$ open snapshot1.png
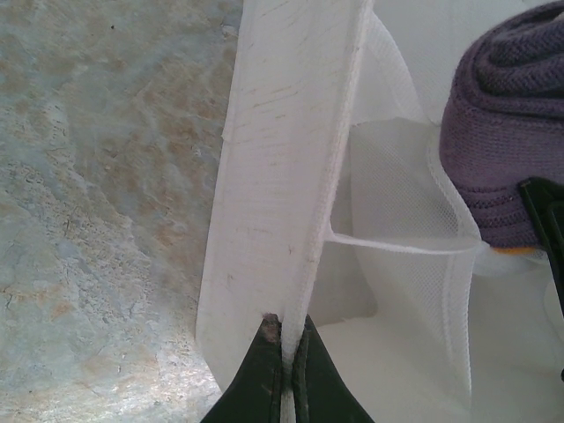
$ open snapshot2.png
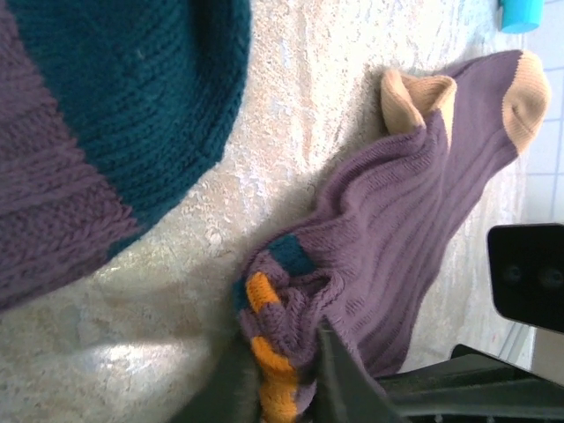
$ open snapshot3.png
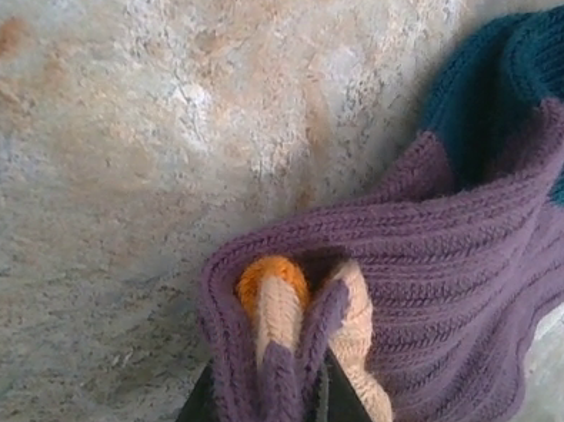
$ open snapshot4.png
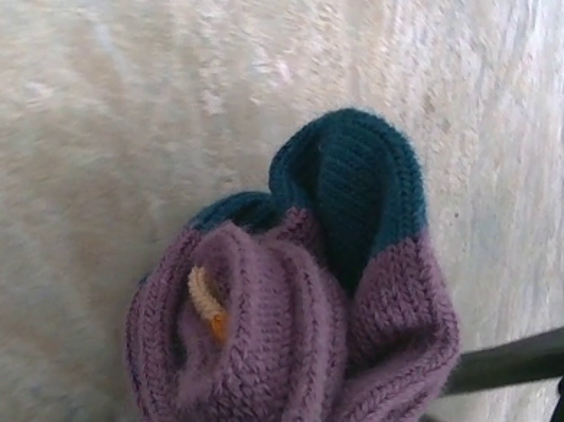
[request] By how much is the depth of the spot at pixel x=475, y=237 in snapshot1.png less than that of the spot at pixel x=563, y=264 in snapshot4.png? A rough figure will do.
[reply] 156 millimetres
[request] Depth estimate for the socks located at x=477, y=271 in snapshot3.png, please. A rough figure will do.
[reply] roughly 102 millimetres
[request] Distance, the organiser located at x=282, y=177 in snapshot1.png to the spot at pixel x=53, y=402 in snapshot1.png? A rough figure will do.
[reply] roughly 135 millimetres
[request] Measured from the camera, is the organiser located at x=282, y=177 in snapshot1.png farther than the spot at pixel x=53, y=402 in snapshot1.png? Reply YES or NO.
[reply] NO
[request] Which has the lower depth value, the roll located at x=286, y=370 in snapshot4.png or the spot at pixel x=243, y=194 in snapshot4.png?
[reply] the roll located at x=286, y=370 in snapshot4.png
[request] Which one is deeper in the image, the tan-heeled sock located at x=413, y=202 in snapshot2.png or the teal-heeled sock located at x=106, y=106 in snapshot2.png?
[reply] the tan-heeled sock
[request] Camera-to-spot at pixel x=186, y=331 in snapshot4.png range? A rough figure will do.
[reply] roughly 78 millimetres
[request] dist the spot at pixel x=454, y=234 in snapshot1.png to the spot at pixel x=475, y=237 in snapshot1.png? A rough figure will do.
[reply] roughly 8 millimetres
